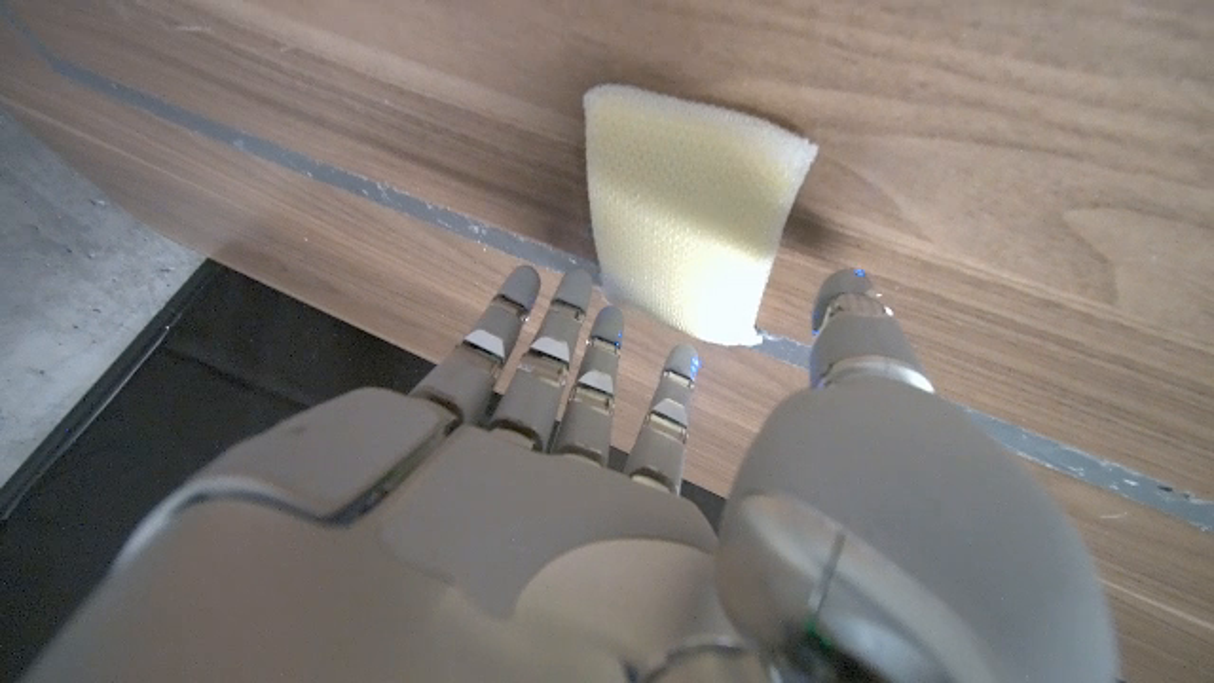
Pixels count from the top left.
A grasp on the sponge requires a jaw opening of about 72 mm.
